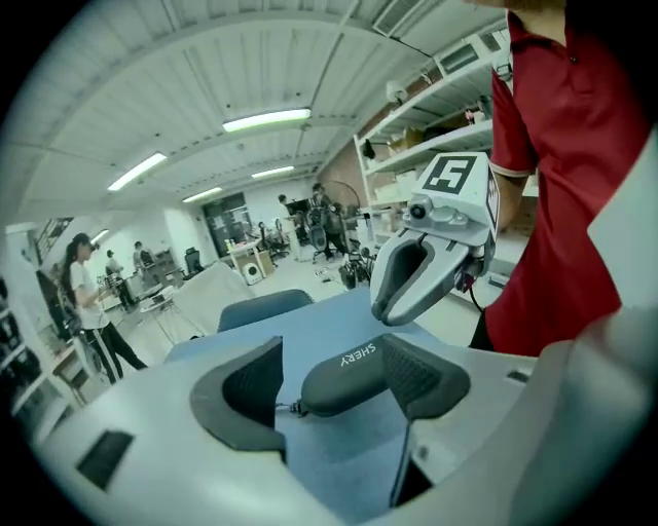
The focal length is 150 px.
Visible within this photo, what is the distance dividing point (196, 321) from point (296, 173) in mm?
5687

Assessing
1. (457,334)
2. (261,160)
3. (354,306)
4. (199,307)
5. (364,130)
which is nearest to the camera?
(354,306)

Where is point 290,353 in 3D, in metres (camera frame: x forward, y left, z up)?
(0.269, 0.078, -0.180)

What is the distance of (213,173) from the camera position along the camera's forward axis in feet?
11.144

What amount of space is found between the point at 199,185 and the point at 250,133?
107.78 inches

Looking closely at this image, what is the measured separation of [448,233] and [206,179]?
5674 millimetres

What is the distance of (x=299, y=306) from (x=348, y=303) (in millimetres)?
136

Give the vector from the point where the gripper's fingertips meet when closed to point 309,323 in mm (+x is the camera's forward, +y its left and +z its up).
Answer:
(237, 57, -92)

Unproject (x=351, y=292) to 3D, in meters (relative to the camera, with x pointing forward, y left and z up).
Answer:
(0.435, -0.057, -0.090)

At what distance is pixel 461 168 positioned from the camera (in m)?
0.117

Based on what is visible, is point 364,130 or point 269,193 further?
point 269,193

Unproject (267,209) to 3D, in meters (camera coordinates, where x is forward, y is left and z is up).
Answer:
(5.131, 2.238, 1.837)

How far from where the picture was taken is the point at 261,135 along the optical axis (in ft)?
7.843

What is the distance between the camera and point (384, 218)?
1.999 m

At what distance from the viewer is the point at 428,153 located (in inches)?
46.36

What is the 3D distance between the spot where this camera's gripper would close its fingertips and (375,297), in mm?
54

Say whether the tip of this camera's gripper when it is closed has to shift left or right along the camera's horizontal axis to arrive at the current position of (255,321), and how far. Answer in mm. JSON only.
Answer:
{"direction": "left", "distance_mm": 220}

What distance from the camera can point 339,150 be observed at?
367.6cm

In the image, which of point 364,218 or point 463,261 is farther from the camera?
point 364,218

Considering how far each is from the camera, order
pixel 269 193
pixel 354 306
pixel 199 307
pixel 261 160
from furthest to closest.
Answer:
pixel 269 193 > pixel 261 160 > pixel 199 307 > pixel 354 306

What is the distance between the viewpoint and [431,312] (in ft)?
4.198

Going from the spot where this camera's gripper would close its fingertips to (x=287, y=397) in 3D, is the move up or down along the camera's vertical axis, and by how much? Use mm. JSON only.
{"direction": "down", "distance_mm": 154}

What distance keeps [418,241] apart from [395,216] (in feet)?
6.021

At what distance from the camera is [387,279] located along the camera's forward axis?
0.508 ft

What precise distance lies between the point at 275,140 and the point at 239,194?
8.943 ft

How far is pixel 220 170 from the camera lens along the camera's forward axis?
343.4 cm
